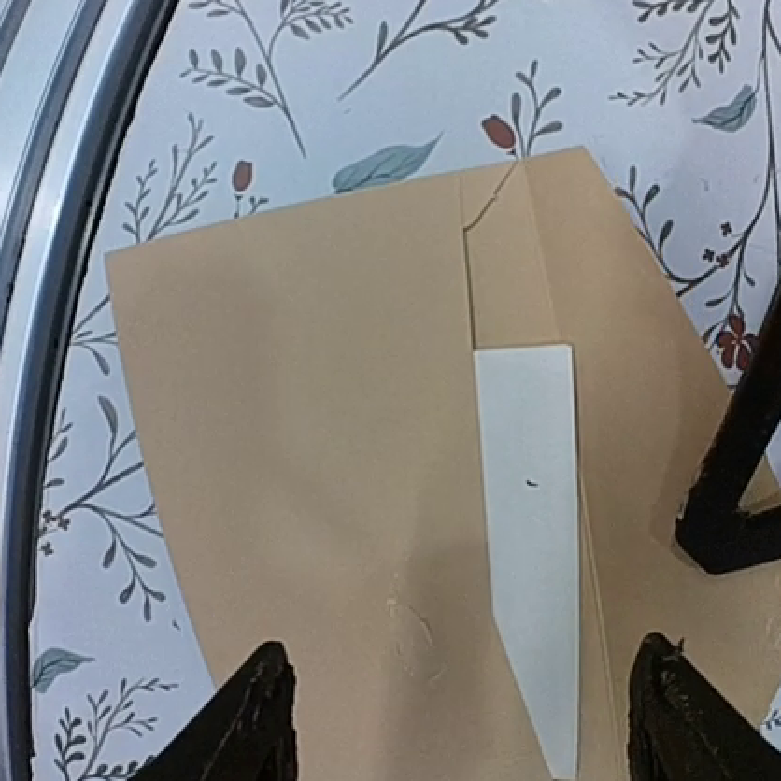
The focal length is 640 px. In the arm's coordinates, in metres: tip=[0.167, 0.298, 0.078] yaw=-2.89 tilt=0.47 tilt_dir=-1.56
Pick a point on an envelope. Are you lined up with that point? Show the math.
Envelope: pixel (298, 339)
Where the gripper would land: (428, 548)
Gap right in the picture ~ -0.032 m
Gap up in the picture ~ 0.056 m
Picture right, in the arm's axes = (cos(yaw), sin(yaw)) = (cos(-2.89), sin(-2.89)) = (-0.969, -0.249)
Picture up, in the arm's axes = (-sin(yaw), cos(yaw)) = (0.249, -0.969)
Move = gap right * picture right + gap up * picture up = -0.032 * (-0.969, -0.249) + 0.056 * (0.249, -0.969) = (0.045, -0.046) m
Goal = tip + move = (0.167, 0.298) + (0.045, -0.046) = (0.212, 0.252) m
Distance to move = sqrt(0.045**2 + (-0.046)**2) = 0.064 m
Lined up (within 0.02 m)? 0.064 >= 0.02, so no
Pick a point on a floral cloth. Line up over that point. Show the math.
Floral cloth: pixel (357, 43)
Where the gripper would land: (428, 548)
Gap right in the picture ~ -0.017 m
Gap up in the picture ~ 0.138 m
Picture right, in the arm's axes = (cos(yaw), sin(yaw)) = (cos(-2.89), sin(-2.89)) = (-0.969, -0.249)
Picture up, in the arm's axes = (-sin(yaw), cos(yaw)) = (0.249, -0.969)
Move = gap right * picture right + gap up * picture up = -0.017 * (-0.969, -0.249) + 0.138 * (0.249, -0.969) = (0.051, -0.129) m
Goal = tip + move = (0.167, 0.298) + (0.051, -0.129) = (0.218, 0.169) m
Distance to move = sqrt(0.051**2 + (-0.129)**2) = 0.139 m
Lined up before the move (within 0.02 m)? 0.139 >= 0.02, so no
